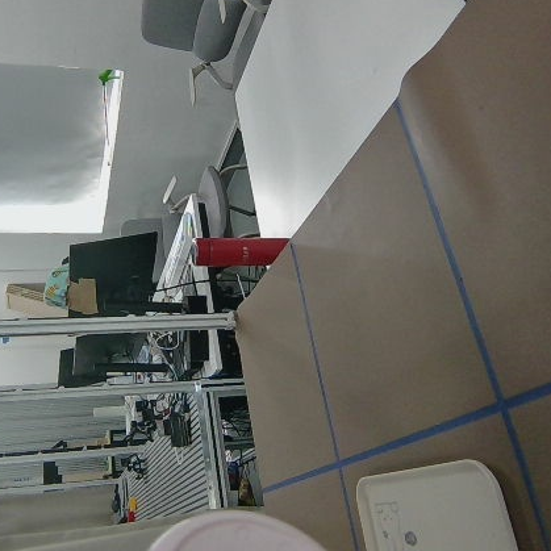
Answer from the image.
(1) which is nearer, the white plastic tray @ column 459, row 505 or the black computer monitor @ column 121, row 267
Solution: Going with the white plastic tray.
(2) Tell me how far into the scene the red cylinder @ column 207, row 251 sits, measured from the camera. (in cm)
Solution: It's 135.9 cm away.
